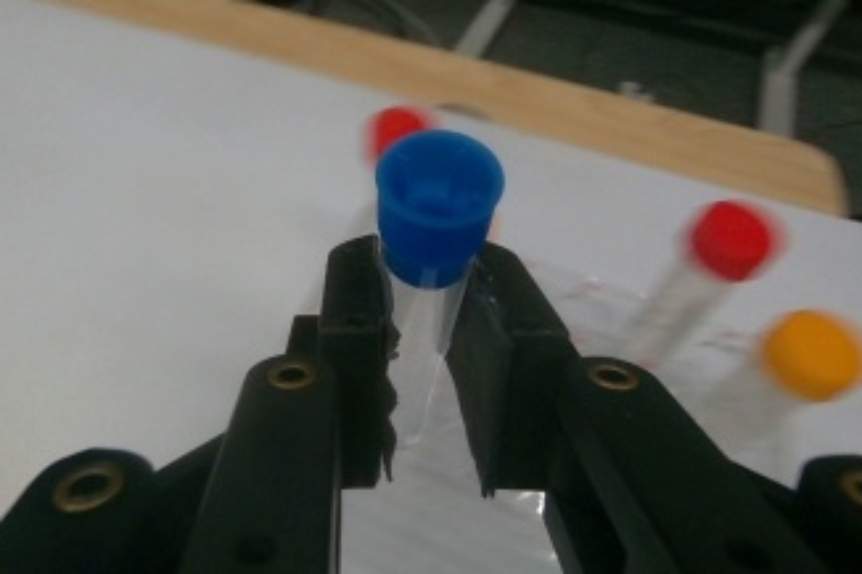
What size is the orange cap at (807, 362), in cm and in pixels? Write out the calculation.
Actual span: about 2.1 cm
Edge pixels: (783, 387), (845, 325)
Span in pixels = sqrt((845 - 783)^2 + (387 - 325)^2) = 88 px
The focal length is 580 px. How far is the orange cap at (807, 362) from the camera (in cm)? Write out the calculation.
Distance from the camera = focal length * actual span / span in pixels = 580 * 2.1 / 88 = 13.8 cm
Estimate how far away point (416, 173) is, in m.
0.071
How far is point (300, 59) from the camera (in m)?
0.447
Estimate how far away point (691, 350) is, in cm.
27.2
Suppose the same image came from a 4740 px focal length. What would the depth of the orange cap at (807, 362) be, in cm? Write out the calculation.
Distance from the camera = focal length * actual span / span in pixels = 4740 * 2.1 / 88 = 113.1 cm
